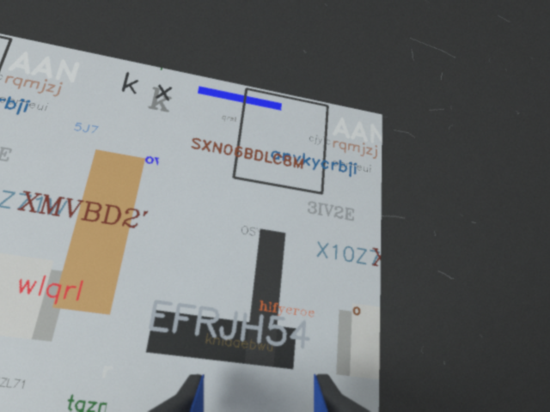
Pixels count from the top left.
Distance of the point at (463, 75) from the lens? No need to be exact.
27 centimeters
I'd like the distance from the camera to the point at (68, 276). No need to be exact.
18 centimeters
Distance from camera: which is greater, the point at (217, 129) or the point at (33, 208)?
the point at (217, 129)
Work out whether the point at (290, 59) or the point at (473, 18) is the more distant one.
the point at (473, 18)
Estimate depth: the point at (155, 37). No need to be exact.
23 centimeters
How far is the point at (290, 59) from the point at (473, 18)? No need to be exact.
13 centimeters
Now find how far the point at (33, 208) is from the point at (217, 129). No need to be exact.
9 centimeters
